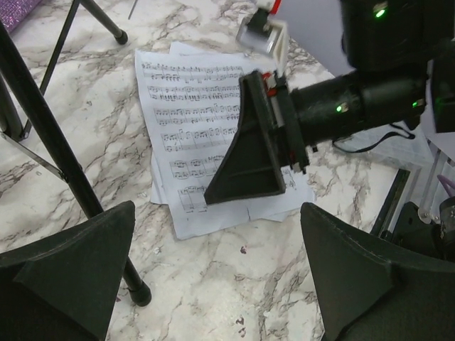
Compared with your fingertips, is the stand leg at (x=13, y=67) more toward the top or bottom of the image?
top

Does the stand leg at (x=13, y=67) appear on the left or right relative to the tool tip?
left

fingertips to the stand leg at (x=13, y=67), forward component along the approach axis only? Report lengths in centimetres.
6.1

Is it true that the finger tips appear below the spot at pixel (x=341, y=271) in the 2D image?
no

